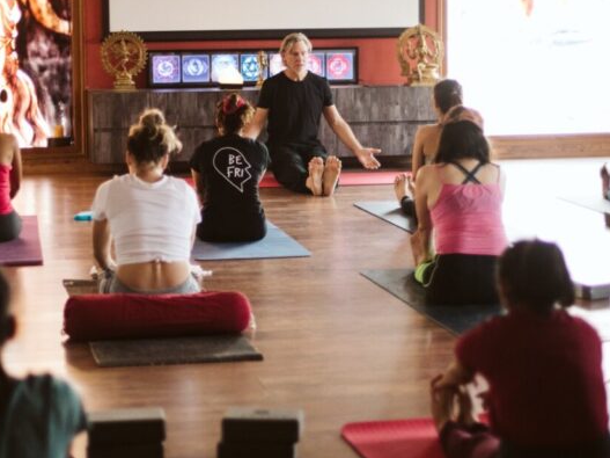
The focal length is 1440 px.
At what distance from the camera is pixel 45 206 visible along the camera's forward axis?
908 cm

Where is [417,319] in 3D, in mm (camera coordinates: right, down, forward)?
(458, 368, 5863)

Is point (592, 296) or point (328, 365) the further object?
point (592, 296)

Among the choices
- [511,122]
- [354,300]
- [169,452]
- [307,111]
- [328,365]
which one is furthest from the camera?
[511,122]

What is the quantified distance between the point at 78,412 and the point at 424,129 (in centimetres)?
509

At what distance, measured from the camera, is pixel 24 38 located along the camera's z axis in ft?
36.1

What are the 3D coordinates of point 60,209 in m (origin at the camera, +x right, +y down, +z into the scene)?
(-1.53, -0.12, 8.97)

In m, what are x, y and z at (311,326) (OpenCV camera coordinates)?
(0.03, 0.39, 5.75)

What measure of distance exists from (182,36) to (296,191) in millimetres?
2133

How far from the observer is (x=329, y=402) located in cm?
464

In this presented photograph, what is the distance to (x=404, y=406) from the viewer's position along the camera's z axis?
4.62 metres

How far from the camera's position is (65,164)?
11.2 m

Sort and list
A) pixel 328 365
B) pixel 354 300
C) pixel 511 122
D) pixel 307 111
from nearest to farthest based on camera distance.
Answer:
pixel 328 365
pixel 354 300
pixel 307 111
pixel 511 122

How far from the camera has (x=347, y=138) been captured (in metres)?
9.51

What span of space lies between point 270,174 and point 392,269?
154 inches

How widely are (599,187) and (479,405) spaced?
18.4ft

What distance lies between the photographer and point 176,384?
4.85 m

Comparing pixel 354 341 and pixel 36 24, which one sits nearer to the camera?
pixel 354 341

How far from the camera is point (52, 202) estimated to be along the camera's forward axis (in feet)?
30.6

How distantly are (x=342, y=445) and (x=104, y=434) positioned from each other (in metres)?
0.71

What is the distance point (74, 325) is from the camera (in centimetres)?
540

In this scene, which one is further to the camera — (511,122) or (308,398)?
(511,122)

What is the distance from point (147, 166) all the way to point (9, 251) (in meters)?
2.01
